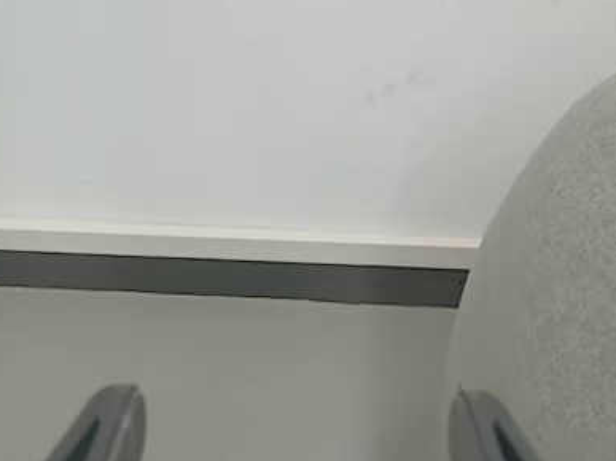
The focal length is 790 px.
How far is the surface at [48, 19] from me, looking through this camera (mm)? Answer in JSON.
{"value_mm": 566}
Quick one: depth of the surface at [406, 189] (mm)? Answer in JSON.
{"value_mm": 627}
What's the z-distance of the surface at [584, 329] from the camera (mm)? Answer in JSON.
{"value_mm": 242}
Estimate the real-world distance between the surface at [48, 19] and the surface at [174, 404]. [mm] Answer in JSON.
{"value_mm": 286}
